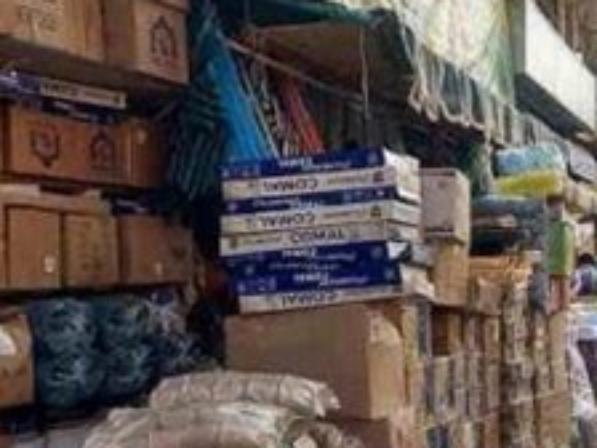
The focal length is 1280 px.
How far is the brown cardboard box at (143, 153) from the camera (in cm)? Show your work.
Edges: (142, 118), (146, 188)
Actual span ≈ 32.4 cm
Apparent span = √((146 - 142)² + (188 - 118)²) = 70 px
Depth = focal length × actual span / apparent span = 1280 × 32.4 / 70 = 592.5 cm
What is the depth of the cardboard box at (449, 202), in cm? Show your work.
Edges: (446, 168), (446, 238)
Actual span ≈ 33.8 cm
Apparent span = 238 - 168 = 70 px
Depth = focal length × actual span / apparent span = 1280 × 33.8 / 70 = 618.1 cm
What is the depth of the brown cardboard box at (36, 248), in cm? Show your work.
Edges: (32, 206), (32, 290)
Actual span ≈ 32.6 cm
Apparent span = 290 - 206 = 84 px
Depth = focal length × actual span / apparent span = 1280 × 32.6 / 84 = 496.8 cm
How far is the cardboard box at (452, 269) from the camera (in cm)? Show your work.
Edges: (450, 241), (450, 306)
Actual span ≈ 30.9 cm
Apparent span = 306 - 241 = 65 px
Depth = focal length × actual span / apparent span = 1280 × 30.9 / 65 = 608.5 cm
